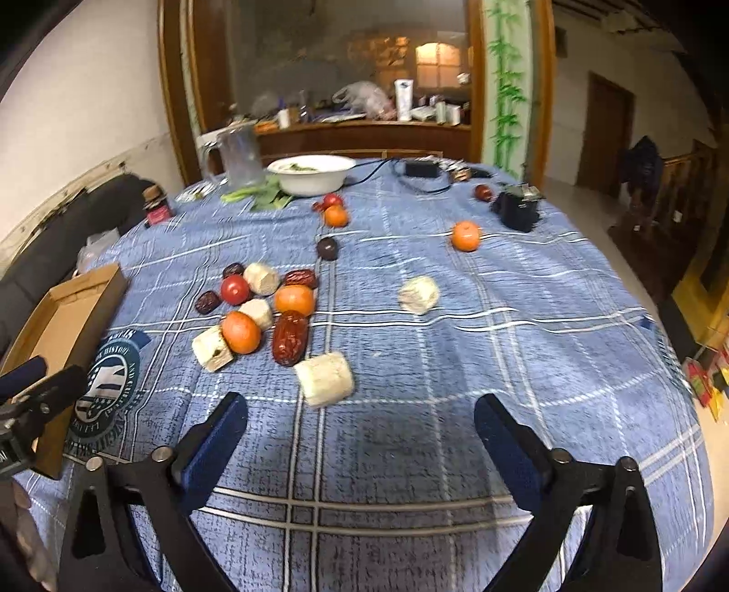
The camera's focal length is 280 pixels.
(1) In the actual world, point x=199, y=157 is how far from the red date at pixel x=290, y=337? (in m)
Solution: 1.662 m
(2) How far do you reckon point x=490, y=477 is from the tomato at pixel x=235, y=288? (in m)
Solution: 0.252 m
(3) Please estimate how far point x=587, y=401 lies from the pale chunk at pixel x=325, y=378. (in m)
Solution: 0.190 m
